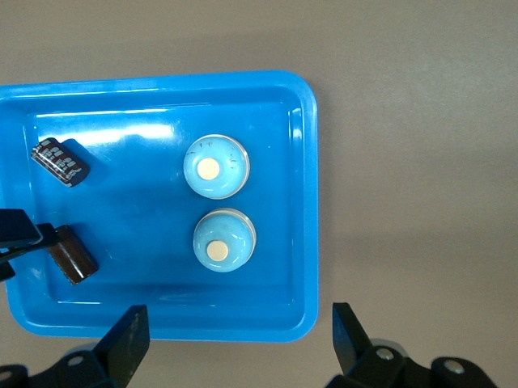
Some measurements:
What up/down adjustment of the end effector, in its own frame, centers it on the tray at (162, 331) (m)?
Down: 0.100 m
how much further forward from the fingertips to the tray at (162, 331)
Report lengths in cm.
15.0 cm
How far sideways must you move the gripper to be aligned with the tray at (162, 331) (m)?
Left: 0.090 m
